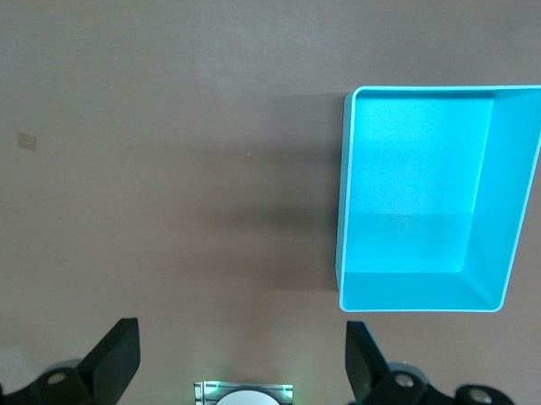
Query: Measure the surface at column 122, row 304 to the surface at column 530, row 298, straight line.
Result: 73.8 centimeters
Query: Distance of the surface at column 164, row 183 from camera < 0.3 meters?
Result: no
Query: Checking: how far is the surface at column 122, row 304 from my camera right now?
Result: 64.6 centimeters
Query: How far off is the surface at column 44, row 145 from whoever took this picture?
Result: 55.5 centimeters
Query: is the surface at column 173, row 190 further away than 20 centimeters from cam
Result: yes
